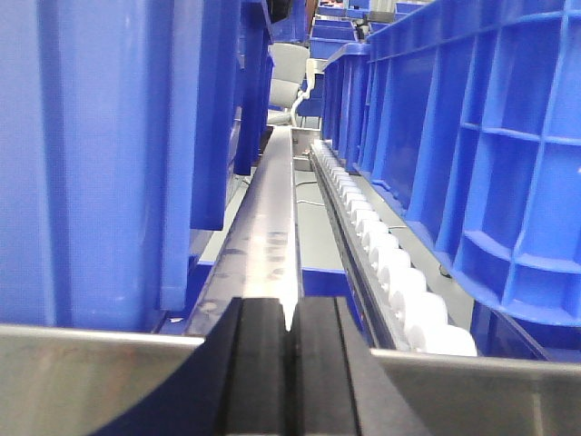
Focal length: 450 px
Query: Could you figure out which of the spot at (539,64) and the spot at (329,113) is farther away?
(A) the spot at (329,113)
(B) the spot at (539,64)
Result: A
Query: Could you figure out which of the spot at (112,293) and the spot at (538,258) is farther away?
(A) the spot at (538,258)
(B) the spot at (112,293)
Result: A
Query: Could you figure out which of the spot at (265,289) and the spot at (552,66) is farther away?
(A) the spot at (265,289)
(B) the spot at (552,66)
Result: A
